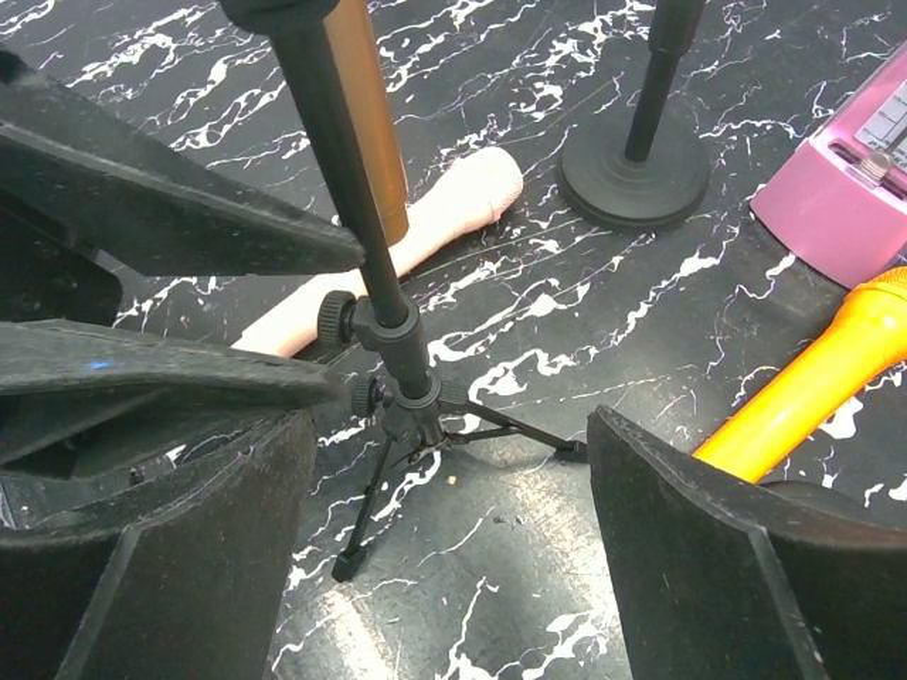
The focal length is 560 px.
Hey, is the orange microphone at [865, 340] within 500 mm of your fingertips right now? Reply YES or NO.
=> YES.
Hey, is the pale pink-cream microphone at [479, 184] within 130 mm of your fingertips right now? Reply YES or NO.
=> NO.
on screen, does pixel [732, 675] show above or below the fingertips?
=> Below.
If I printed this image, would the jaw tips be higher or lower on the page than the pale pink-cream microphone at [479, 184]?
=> Lower.
